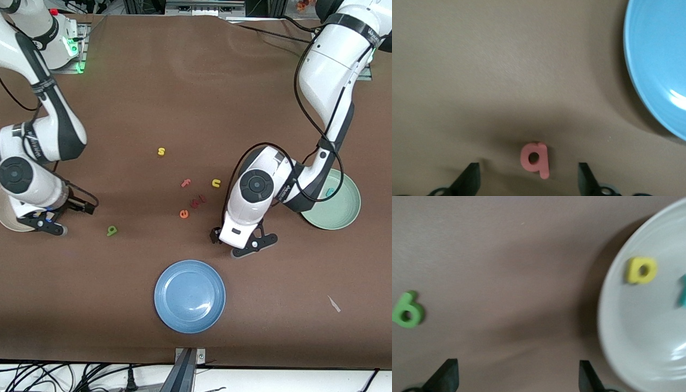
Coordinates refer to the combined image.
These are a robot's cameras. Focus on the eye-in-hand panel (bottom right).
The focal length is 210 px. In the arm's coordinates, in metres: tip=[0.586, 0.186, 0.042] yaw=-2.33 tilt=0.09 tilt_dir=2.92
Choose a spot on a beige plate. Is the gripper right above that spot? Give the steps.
Beige plate: pixel (660, 374)
Spot straight below the gripper: (520, 339)
Error right in the image ≈ 0.147 m
Error up in the image ≈ -0.041 m
Image right, in the arm's axes = (cos(yaw), sin(yaw)) = (cos(-2.33), sin(-2.33)) = (-0.688, -0.725)
Image up, in the arm's axes = (-sin(yaw), cos(yaw)) = (0.725, -0.688)
Move = error right × image right + error up × image up = 0.147 × (-0.688, -0.725) + (-0.041) × (0.725, -0.688) = (-0.131, -0.078) m
Target = tip + move = (0.586, 0.186) + (-0.131, -0.078) = (0.455, 0.108) m
Distance to move = √((-0.131)² + (-0.078)²) = 0.152 m
Lined up (within 0.02 m)? 0.152 ≥ 0.02, so no
